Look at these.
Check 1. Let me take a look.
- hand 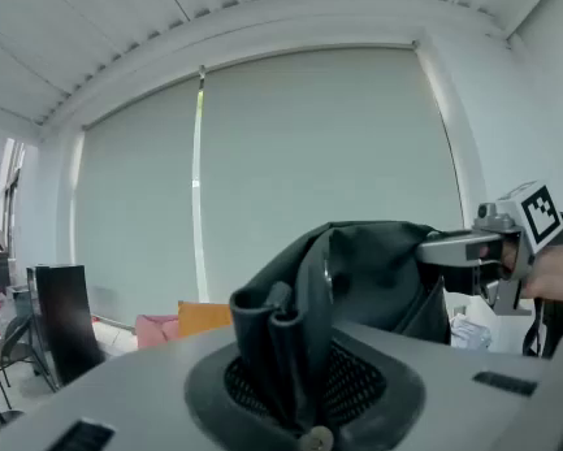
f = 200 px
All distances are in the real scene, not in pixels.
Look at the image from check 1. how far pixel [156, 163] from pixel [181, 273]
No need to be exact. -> Approx. 0.9 m
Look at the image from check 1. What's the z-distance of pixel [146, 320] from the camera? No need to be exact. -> Approx. 0.8 m
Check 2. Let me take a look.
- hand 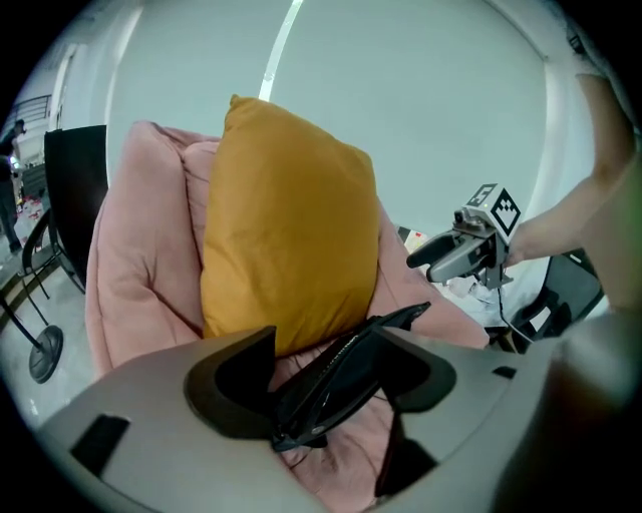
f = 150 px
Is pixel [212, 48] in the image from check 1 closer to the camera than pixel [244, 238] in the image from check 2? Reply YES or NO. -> NO
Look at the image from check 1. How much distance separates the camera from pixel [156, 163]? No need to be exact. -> Approx. 1.4 m
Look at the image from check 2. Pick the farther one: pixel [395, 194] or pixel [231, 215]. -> Pixel [395, 194]
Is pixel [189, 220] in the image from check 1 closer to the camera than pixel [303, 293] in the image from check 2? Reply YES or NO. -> NO
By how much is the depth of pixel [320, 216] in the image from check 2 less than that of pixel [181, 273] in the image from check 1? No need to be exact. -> 1.1 m
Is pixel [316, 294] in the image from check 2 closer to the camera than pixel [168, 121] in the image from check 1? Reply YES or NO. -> YES
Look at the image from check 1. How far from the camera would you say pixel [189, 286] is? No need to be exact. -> Approx. 1.3 m
